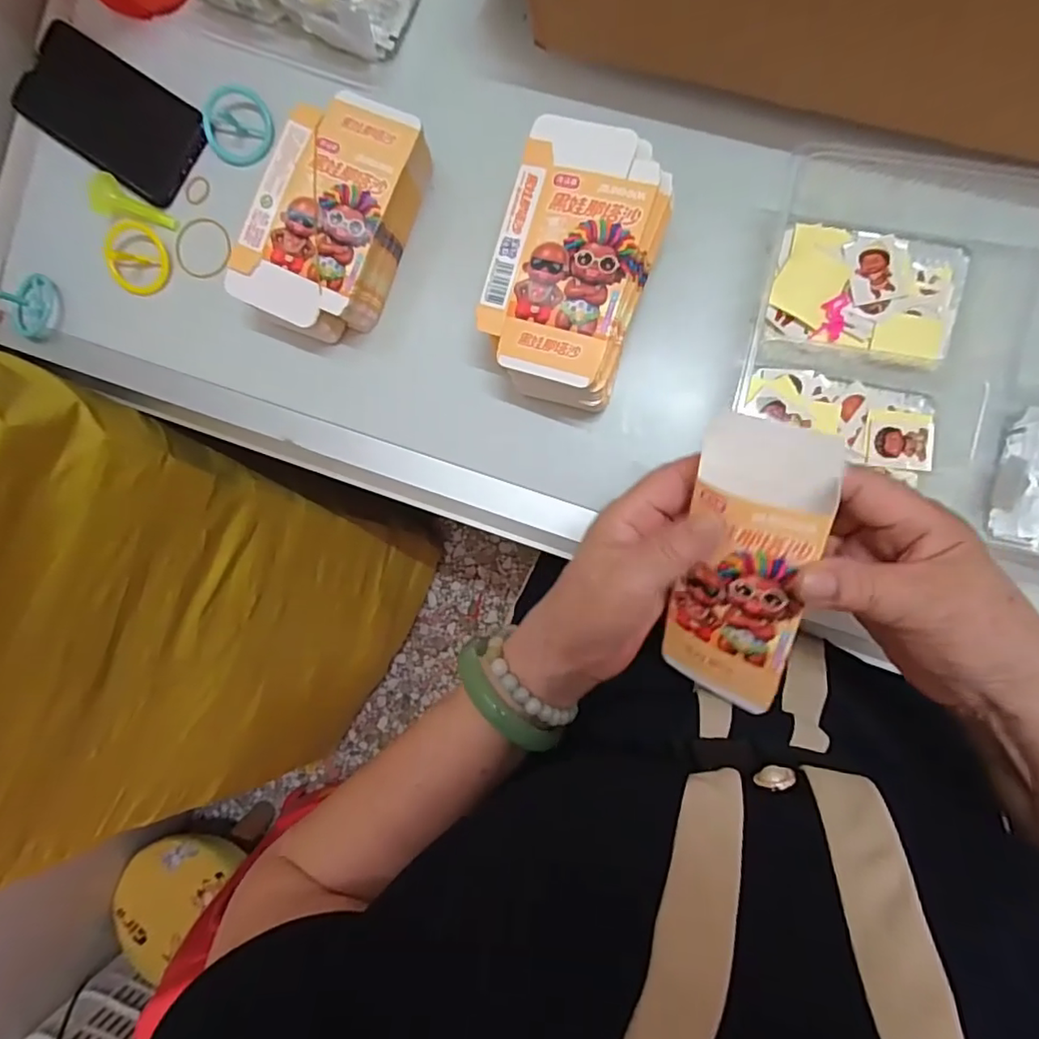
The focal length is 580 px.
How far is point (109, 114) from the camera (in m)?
0.43
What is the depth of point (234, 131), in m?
0.42
